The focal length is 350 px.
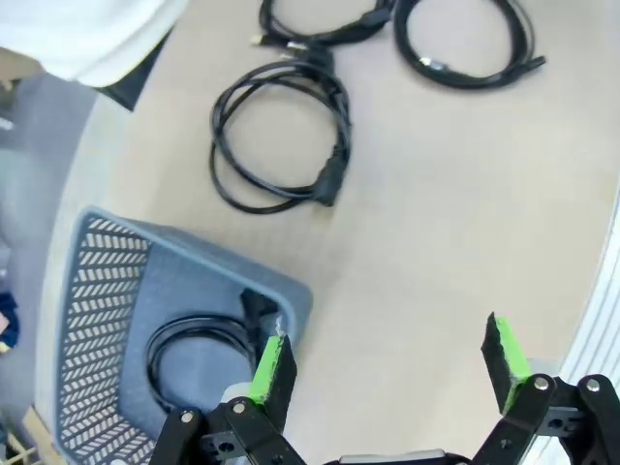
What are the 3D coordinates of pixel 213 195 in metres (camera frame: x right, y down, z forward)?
(-0.109, -0.048, 0.381)

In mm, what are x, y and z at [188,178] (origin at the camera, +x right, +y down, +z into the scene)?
(-142, -69, 387)

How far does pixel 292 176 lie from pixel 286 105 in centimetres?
8.2

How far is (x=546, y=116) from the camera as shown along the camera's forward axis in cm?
31.3

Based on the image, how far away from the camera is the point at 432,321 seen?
0.336 meters

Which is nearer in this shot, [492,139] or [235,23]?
[492,139]

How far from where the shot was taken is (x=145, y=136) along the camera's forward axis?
40.1 centimetres

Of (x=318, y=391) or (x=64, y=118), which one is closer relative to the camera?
(x=318, y=391)

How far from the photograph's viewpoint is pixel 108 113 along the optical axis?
1474mm

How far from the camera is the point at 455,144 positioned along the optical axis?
33.3 cm

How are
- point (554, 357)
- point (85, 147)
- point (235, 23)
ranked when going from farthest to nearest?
1. point (85, 147)
2. point (235, 23)
3. point (554, 357)

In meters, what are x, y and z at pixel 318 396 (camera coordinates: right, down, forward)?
(0.008, 0.172, 0.356)

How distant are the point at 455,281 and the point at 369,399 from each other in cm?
15.4

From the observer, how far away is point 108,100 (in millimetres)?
1473

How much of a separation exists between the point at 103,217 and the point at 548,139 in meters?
0.453

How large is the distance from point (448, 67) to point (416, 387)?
339 mm

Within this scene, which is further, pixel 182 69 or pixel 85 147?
pixel 85 147

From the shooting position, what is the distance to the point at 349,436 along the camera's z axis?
1.142 ft

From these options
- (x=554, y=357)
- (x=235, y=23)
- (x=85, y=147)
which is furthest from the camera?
(x=85, y=147)

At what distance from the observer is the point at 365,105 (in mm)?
351

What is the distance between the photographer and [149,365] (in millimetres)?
383

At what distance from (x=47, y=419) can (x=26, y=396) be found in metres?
0.250

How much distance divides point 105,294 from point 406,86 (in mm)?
393
